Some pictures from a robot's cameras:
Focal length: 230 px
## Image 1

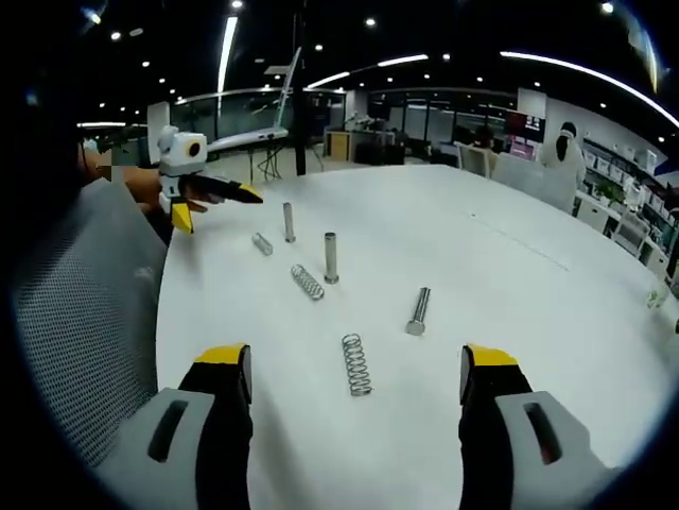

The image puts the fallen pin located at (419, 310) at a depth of 0.20 m.
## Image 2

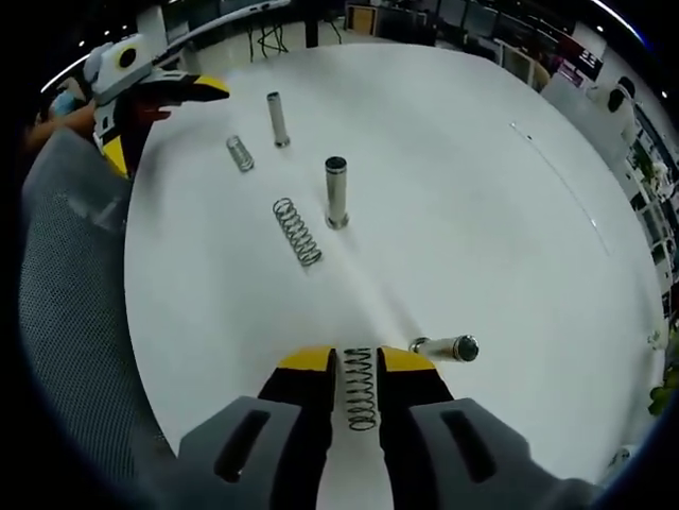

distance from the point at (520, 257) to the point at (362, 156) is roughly 0.17 m
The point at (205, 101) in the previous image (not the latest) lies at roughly 3.51 m from the camera.
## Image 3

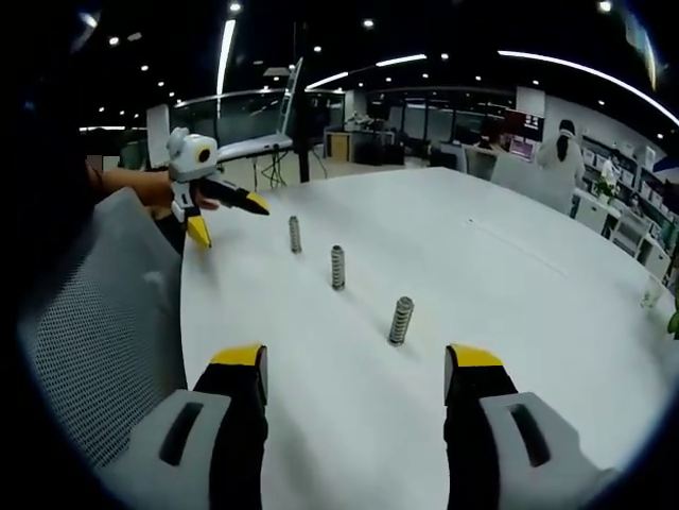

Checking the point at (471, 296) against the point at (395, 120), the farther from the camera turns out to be the point at (395, 120).
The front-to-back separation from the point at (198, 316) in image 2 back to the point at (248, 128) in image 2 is 0.09 m.
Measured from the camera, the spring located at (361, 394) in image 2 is 0.11 m away.
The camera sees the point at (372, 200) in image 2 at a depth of 0.17 m.
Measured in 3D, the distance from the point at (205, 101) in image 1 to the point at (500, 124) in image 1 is 6.42 m.
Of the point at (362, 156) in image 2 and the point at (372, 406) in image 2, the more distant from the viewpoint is the point at (362, 156) in image 2.
